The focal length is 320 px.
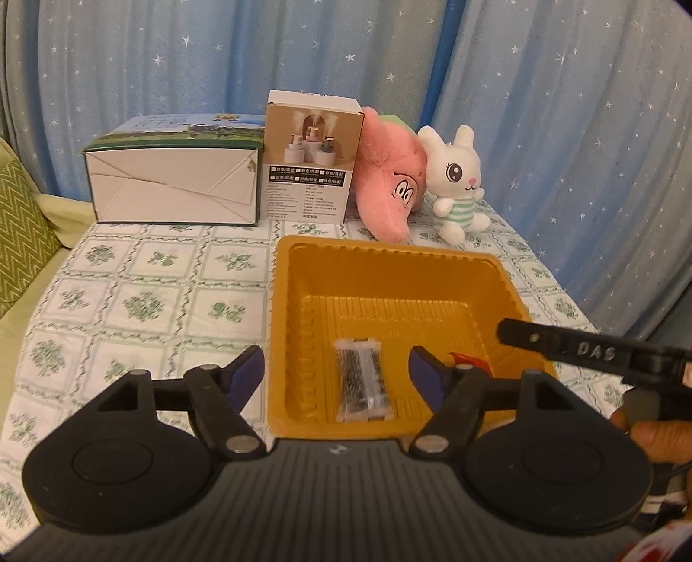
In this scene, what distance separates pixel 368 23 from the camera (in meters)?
0.509

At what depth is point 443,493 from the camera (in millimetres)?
46

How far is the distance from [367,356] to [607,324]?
1.147 metres

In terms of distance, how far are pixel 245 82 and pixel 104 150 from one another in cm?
43.3

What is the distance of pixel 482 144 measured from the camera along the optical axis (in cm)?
61.7

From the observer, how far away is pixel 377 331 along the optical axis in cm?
34.2

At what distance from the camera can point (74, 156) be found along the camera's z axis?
740 mm

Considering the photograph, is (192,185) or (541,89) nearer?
(192,185)

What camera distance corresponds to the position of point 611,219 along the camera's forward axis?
2.353ft

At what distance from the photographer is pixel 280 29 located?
1.755ft

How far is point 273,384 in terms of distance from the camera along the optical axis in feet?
0.699

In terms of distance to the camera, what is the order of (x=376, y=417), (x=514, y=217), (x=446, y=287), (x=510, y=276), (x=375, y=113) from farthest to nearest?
(x=514, y=217) → (x=510, y=276) → (x=375, y=113) → (x=446, y=287) → (x=376, y=417)

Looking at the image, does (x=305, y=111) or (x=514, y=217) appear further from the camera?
(x=514, y=217)

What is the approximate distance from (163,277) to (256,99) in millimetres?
523

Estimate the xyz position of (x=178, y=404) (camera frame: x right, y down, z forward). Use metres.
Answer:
(-0.048, 0.040, 0.083)

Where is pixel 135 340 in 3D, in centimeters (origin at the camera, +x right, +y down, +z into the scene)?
(-20.5, 6.8, 27.6)

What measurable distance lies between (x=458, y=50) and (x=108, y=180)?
0.653 m
